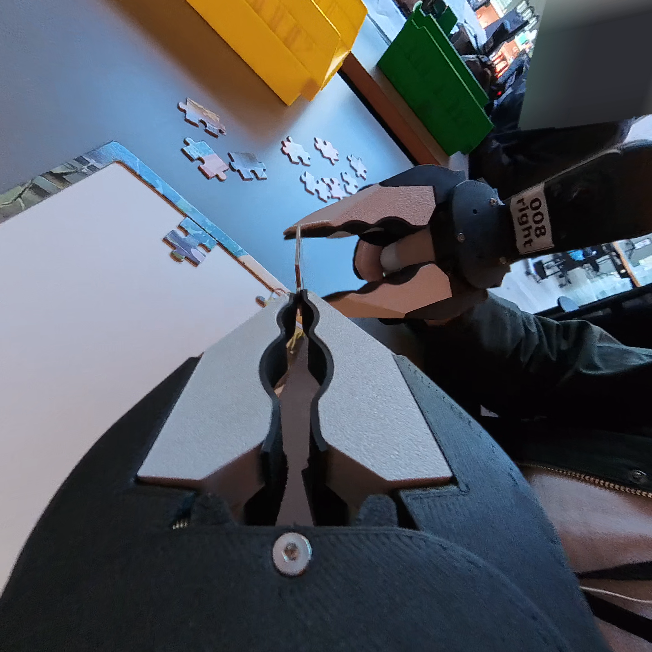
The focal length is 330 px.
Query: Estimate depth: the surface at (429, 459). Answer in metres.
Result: about 0.069 m
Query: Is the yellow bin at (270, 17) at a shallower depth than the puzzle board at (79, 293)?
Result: no
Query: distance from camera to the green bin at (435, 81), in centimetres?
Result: about 70.6 cm
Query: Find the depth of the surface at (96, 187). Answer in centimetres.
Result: about 22.0 cm
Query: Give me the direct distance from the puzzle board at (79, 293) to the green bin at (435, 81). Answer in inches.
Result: about 31.7 in
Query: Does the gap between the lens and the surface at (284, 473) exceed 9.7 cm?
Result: yes
